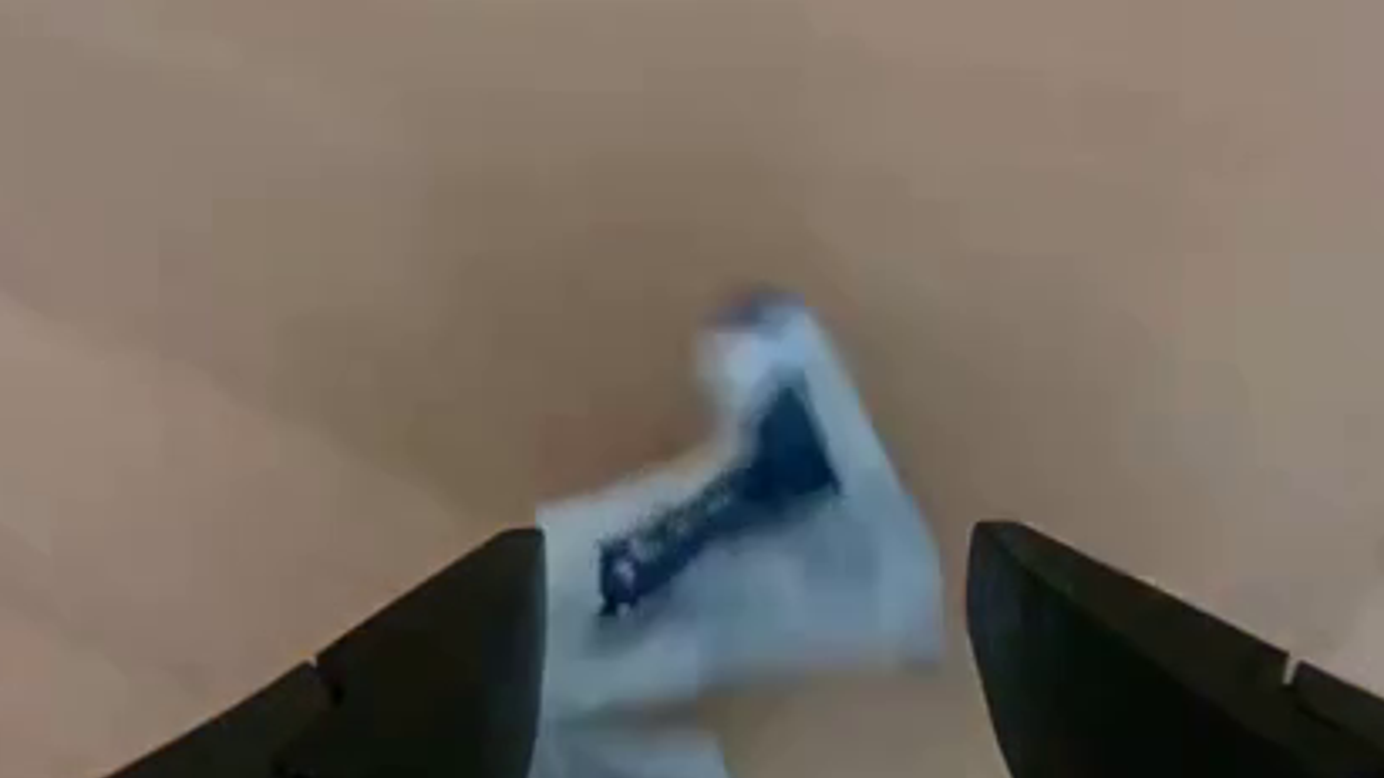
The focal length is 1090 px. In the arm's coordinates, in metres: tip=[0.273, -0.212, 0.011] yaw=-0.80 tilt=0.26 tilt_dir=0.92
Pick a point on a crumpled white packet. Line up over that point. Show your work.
Crumpled white packet: pixel (745, 527)
Going straight down, the gripper lands at: (751, 547)
Gap right in the picture: about -0.001 m
Gap up in the picture: about 0.002 m
Picture right, in the arm's axes = (cos(yaw), sin(yaw)) = (cos(-0.80), sin(-0.80)) = (0.697, -0.717)
Picture up, in the arm's axes = (-sin(yaw), cos(yaw)) = (0.717, 0.697)
Move = gap right * picture right + gap up * picture up = -0.001 * (0.697, -0.717) + 0.002 * (0.717, 0.697) = (0.001, 0.002) m
Goal = tip + move = (0.273, -0.212) + (0.001, 0.002) = (0.274, -0.210) m
Length of the move = sqrt(0.001^2 + 0.002^2) = 0.002 m
Lined up to begin with (within 0.02 m)? 0.002 < 0.02, so yes
